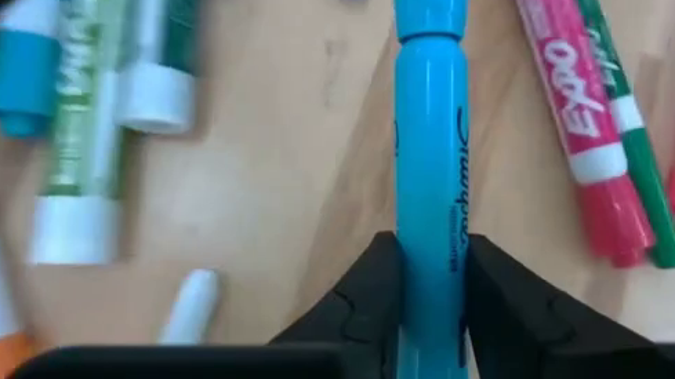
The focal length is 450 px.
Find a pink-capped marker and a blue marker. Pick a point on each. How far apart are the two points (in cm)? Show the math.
Pink-capped marker: pixel (613, 211), depth: about 14.0 cm
Blue marker: pixel (438, 228), depth: about 9.4 cm
Offset across the image: about 6.0 cm
Depth offset = 14.0 - 9.4 = 4.6 cm
Total distance = sqrt(offset across the image^2 + depth offset^2) = sqrt(6.0^2 + 4.6^2) = 7.6 cm
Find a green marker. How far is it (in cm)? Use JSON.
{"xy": [668, 252], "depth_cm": 14.8}
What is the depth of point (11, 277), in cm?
12.9
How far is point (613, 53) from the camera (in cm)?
14.6
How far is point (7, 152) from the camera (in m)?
0.13
